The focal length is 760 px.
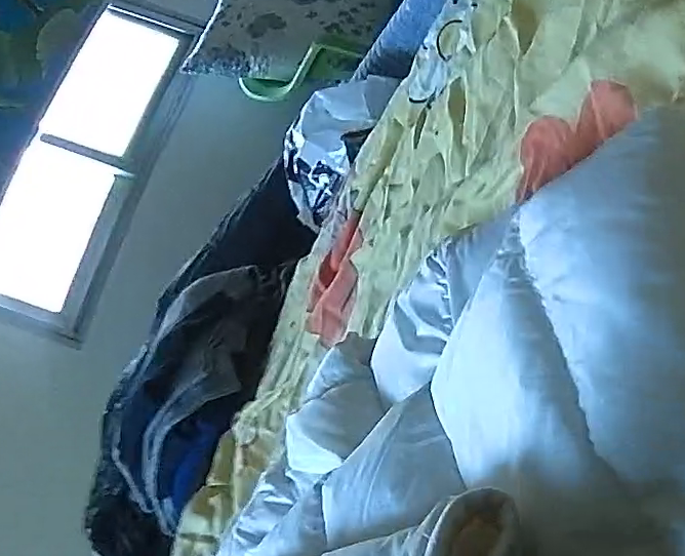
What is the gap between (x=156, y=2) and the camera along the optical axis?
2432mm

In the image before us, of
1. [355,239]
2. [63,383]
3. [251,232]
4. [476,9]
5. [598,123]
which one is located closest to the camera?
[598,123]

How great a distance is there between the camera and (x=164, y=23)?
242.4cm

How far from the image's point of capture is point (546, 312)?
5.67 inches

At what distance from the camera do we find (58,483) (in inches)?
80.02

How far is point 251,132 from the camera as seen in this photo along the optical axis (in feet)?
7.914

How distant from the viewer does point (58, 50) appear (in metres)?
2.307

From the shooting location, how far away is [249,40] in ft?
6.818

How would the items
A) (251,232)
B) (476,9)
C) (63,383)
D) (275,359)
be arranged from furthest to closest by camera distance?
(63,383)
(251,232)
(275,359)
(476,9)

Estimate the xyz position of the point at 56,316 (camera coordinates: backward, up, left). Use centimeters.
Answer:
(-214.7, -8.2, 83.9)

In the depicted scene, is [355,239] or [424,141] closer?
[424,141]

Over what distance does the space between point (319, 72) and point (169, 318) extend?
1.343m

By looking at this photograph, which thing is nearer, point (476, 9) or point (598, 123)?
point (598, 123)

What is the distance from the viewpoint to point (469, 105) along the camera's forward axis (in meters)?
0.396

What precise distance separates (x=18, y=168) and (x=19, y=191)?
0.073 m

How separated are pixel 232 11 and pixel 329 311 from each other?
181.3cm

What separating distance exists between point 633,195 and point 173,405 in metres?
0.659

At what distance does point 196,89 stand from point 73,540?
1.416m

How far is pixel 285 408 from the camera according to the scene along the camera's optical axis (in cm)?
53.5

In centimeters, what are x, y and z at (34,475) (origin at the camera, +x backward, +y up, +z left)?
(-201.9, -52.1, 89.4)

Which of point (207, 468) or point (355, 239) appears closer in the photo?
point (355, 239)

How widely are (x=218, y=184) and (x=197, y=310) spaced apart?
1576mm

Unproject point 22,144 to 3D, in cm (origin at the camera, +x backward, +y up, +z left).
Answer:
(-221.7, 45.1, 99.0)
